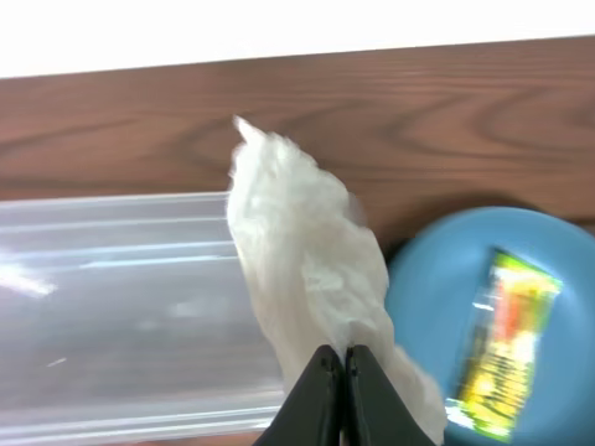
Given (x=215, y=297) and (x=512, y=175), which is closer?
(x=215, y=297)

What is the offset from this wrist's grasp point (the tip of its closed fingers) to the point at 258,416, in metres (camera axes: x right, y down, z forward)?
(-0.037, 0.110, 0.206)

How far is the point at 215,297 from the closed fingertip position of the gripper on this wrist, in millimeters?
252

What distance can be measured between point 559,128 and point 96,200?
442mm

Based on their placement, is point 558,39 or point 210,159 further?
point 558,39

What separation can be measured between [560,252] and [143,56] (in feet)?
1.37

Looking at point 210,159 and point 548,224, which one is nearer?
point 548,224

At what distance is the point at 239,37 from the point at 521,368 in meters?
0.38

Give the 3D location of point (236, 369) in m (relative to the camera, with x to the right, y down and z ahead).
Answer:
(-0.046, 0.112, 0.312)

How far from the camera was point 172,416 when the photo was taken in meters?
0.30

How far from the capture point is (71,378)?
0.32 meters

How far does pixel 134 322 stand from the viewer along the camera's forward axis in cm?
33.1

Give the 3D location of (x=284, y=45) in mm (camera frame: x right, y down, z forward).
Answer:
(-12, -177, 404)

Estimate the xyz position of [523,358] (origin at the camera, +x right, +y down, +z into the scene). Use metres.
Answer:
(0.170, 0.102, 0.285)

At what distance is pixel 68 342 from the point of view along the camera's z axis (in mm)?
329

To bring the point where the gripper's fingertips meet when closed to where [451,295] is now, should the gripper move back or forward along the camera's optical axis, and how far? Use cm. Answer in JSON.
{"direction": "forward", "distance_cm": 22.0}

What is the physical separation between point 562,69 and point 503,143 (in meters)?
0.12

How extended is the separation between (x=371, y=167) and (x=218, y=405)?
23.5 cm

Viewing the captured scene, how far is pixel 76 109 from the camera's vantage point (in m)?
0.41

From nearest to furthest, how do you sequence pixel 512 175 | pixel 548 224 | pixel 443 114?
pixel 548 224 < pixel 512 175 < pixel 443 114

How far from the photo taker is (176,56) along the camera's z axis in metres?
0.41

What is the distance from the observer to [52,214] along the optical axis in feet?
1.21

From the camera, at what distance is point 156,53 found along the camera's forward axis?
40.6 centimetres

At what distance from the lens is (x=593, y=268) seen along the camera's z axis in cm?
28.4

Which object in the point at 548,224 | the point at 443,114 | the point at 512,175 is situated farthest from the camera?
the point at 443,114

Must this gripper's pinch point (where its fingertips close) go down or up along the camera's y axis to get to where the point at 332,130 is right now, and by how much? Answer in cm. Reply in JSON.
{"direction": "up", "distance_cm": 12.2}

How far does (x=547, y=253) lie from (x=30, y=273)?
419 millimetres
